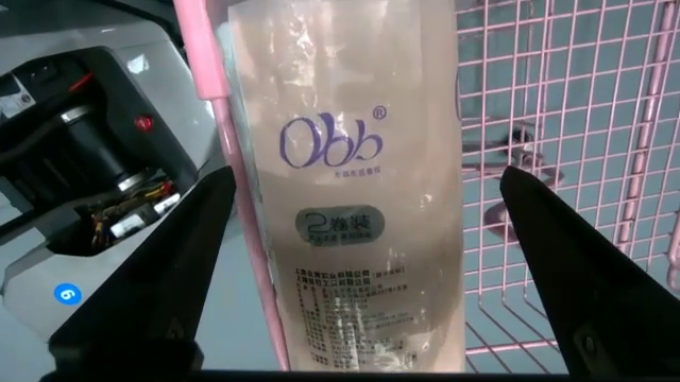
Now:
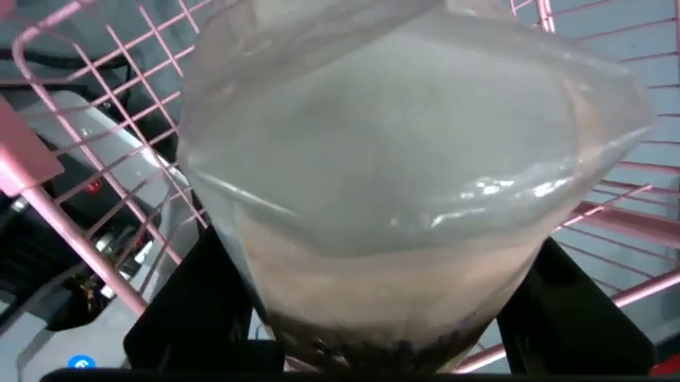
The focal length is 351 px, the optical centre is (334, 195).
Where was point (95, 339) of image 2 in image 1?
[88, 271]
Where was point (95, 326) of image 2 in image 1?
[93, 259]
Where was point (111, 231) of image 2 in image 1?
[143, 172]
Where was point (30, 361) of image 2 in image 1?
[20, 274]
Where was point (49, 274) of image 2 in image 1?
[70, 194]
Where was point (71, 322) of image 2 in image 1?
[72, 248]
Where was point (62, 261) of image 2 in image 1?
[86, 186]
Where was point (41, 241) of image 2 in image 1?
[74, 159]
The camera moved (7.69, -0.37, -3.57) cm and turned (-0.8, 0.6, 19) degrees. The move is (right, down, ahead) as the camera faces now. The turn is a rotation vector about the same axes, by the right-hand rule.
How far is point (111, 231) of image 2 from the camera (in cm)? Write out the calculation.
Same point in image 1: (143, 172)
Lens distortion: small
Without the rotation = (143, 172) rotated by (0.8, -0.6, -19) degrees = (140, 231)
Parallax in x = 140 - 111 = 29 px
Pixels from centre = 140 - 334 = -194 px
Depth = (focal length * move right - pixels from centre * move ahead) / parallax = (351 * 7.69 - (-194) * (-3.57)) / 29 = (2699.19 - 692.58) / 29 = 2006.61 / 29 = 69.2 cm
